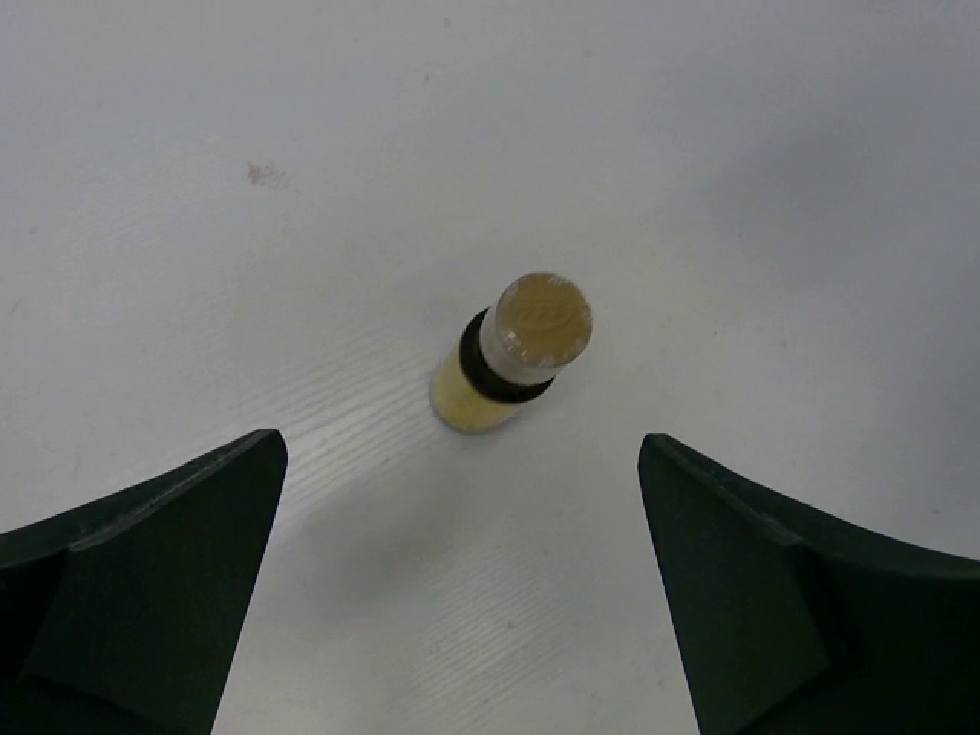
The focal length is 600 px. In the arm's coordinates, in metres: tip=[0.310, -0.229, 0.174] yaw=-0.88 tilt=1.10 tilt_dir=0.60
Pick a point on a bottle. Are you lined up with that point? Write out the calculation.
Bottle: pixel (513, 352)
Going straight down, the gripper lands at: (417, 475)
Gap right in the image ~ 0.014 m
Gap up in the image ~ 0.027 m
Image right, in the arm's axes = (cos(yaw), sin(yaw)) = (cos(-0.88), sin(-0.88)) = (0.637, -0.771)
Image up, in the arm's axes = (-sin(yaw), cos(yaw)) = (0.771, 0.637)
Move = gap right * image right + gap up * image up = 0.014 * (0.637, -0.771) + 0.027 * (0.771, 0.637) = (0.030, 0.006) m
Target = tip + move = (0.310, -0.229) + (0.030, 0.006) = (0.340, -0.223) m
Length of the move = sqrt(0.030**2 + 0.006**2) = 0.031 m
Lined up (within 0.02 m)? 0.031 >= 0.02, so no
